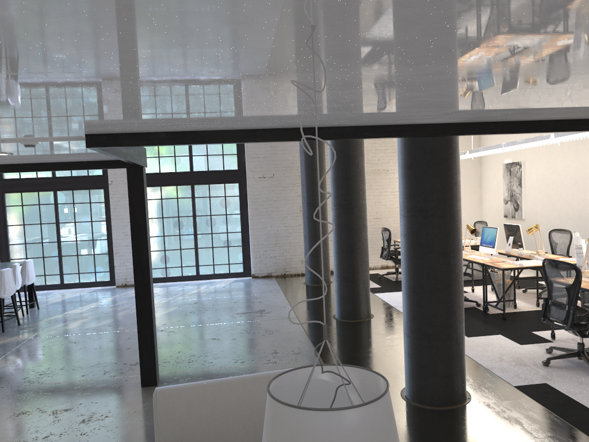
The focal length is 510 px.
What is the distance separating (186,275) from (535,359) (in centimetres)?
814

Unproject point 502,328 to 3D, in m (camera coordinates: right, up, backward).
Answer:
(2.69, -1.29, -6.59)

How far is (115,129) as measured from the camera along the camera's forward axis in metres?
2.98

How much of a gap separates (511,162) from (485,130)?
8093mm

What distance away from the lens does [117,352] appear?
251 inches

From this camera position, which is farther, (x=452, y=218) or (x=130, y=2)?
(x=452, y=218)

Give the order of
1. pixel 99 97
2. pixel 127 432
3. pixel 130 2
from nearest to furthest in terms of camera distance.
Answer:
pixel 130 2
pixel 99 97
pixel 127 432

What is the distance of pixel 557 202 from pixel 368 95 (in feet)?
27.7

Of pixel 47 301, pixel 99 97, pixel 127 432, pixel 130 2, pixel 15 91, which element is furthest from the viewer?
pixel 47 301

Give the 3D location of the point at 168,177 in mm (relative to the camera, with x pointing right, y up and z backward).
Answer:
(-2868, 1166, -11586)

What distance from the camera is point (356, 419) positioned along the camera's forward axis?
4.03 feet

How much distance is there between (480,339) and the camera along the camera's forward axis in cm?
617

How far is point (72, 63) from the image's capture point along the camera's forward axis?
61.7 inches

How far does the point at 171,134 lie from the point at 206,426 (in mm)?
1746

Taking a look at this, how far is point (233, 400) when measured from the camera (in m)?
2.92

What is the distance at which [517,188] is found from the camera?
34.8 ft

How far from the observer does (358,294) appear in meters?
7.37

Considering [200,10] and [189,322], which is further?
[189,322]

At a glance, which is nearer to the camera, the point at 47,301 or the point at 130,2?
the point at 130,2

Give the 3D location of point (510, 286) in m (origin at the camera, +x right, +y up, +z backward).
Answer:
(3.07, -0.82, -7.26)

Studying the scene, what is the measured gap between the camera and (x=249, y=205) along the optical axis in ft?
38.1

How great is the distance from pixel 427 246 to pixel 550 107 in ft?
5.29

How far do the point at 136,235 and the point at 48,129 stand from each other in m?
2.24
